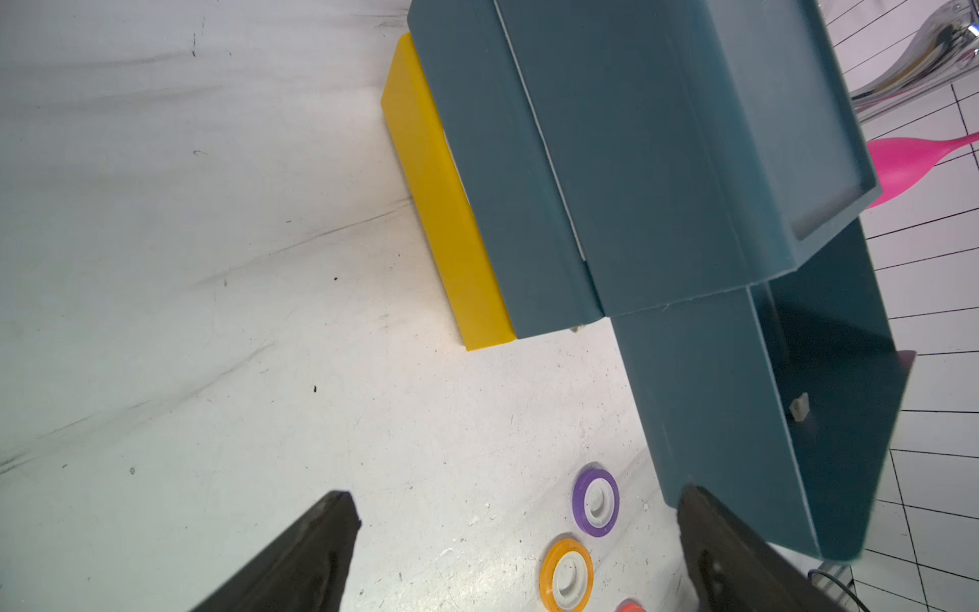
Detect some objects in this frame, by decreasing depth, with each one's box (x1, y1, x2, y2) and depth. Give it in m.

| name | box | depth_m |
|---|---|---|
| purple tape roll | [572, 468, 620, 537] | 0.337 |
| orange tape roll | [539, 539, 594, 612] | 0.303 |
| yellow block | [381, 34, 516, 350] | 0.240 |
| dark teal plastic box | [409, 0, 913, 560] | 0.113 |

